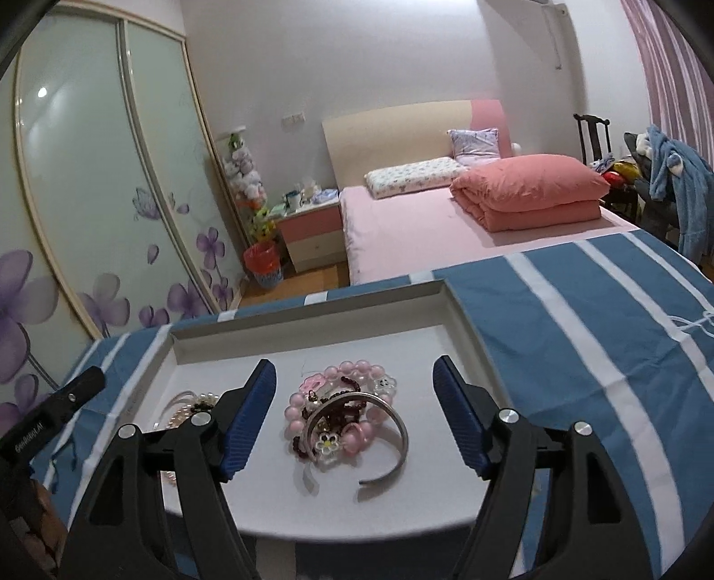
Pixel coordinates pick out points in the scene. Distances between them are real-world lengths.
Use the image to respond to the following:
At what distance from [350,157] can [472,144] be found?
3.084 feet

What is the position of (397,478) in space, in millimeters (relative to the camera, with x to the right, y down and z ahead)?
(26, 121, 147)

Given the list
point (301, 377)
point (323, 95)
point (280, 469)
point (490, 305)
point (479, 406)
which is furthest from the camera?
point (323, 95)

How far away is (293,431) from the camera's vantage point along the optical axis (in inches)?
7.45

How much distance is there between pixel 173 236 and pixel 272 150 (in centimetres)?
105.7

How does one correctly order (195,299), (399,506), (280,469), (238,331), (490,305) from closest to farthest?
(399,506), (280,469), (490,305), (238,331), (195,299)

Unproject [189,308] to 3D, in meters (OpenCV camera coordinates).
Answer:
(-0.931, 0.105, 1.344)

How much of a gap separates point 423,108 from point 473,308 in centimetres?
205.4

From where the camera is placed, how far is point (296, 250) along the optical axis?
197.5 centimetres

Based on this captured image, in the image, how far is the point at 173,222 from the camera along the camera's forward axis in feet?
4.130

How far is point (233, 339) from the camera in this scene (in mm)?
287

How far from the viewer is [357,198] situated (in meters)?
1.757

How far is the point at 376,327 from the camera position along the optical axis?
270mm

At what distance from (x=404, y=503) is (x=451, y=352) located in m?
0.133

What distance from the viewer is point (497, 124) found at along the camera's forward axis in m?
1.754

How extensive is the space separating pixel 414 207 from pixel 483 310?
1260mm

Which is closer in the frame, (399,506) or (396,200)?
(399,506)

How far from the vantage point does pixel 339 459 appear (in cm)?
16.7

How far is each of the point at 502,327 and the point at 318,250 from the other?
5.971 ft

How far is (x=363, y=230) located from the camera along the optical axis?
4.303ft

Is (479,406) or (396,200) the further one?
(396,200)

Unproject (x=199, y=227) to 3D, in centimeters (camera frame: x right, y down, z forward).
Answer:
(-101.1, -40.5, 154.8)

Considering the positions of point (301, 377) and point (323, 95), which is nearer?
point (301, 377)
